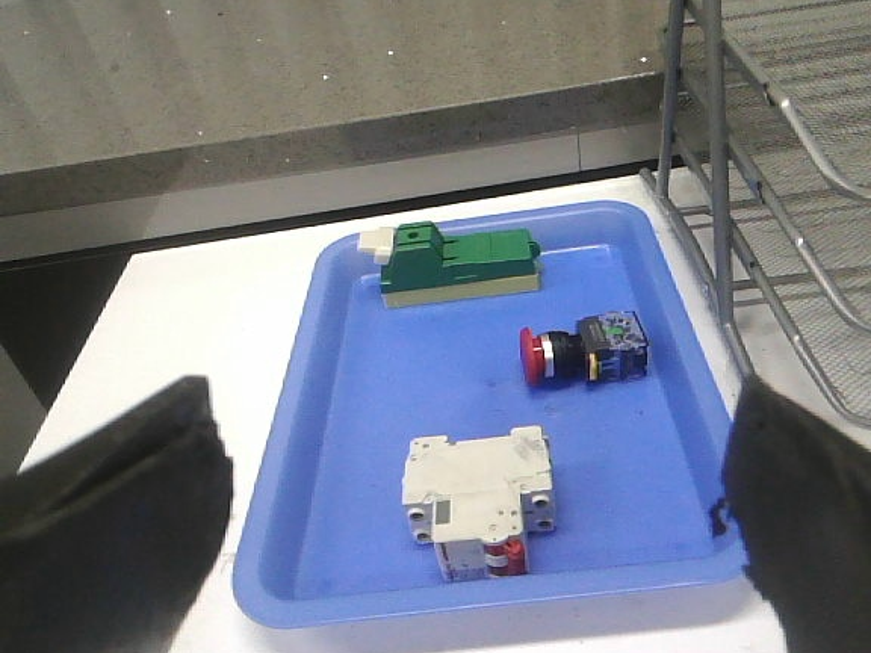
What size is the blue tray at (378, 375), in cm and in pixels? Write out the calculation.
True size: about 25.4 cm
Edges: (270, 436), (713, 385)
Size in pixels = sqrt((713 - 270)^2 + (436 - 385)^2) = 446 px
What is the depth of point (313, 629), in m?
0.36
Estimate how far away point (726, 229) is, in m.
0.45
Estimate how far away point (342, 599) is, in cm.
34.2
